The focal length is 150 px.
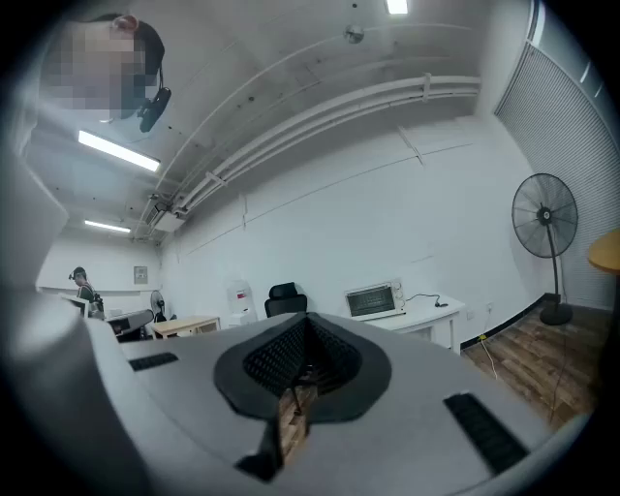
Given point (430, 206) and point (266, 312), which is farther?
point (266, 312)

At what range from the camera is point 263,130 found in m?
2.070

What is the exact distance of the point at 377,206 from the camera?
4.699ft

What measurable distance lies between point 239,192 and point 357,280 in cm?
227.5

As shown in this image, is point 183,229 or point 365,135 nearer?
point 365,135

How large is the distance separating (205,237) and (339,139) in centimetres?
290.8

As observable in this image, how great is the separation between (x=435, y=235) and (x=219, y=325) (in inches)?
129.81

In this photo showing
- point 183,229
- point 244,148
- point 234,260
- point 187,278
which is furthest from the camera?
point 183,229

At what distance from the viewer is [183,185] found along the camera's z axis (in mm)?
2163

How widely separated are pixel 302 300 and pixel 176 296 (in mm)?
3730

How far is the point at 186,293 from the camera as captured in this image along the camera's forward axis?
2.681 metres

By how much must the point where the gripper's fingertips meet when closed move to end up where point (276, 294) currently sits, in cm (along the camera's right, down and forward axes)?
(-37.3, 55.0, 153.8)

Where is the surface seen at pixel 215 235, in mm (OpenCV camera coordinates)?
(-1710, -129, 2412)

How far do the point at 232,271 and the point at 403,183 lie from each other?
8.429 ft

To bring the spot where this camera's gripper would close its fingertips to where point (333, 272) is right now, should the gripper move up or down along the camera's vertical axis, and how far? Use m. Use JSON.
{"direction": "down", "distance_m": 0.265}

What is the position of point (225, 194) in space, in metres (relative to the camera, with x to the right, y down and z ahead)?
(-1.591, -0.928, 2.486)

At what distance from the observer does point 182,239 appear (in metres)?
3.035

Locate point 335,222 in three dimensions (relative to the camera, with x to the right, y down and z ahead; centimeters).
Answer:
(29.6, -22.8, 158.8)

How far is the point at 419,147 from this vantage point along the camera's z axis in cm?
129.6

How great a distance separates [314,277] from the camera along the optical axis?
1.601 metres

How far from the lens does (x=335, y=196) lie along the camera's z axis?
162.8cm

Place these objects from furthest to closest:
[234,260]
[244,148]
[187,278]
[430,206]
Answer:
[187,278] → [234,260] → [244,148] → [430,206]

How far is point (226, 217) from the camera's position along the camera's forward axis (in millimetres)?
2354

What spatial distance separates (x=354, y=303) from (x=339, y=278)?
0.510 metres

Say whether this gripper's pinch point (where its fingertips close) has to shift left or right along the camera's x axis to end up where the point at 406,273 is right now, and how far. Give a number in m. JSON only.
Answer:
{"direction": "right", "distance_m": 0.951}

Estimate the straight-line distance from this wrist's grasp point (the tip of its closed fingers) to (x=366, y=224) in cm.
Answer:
150.1

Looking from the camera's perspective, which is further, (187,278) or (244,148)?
(187,278)
